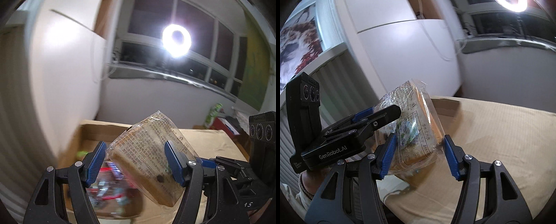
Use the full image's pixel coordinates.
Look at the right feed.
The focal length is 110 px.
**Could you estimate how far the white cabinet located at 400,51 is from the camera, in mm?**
about 364 mm

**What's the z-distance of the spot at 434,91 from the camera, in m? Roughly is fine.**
about 0.54 m

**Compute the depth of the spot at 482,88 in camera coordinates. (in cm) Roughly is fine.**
about 69 cm

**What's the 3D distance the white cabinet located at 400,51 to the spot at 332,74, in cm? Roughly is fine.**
about 29 cm

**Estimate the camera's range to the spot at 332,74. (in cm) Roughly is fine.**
about 29 cm

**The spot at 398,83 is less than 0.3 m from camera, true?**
no

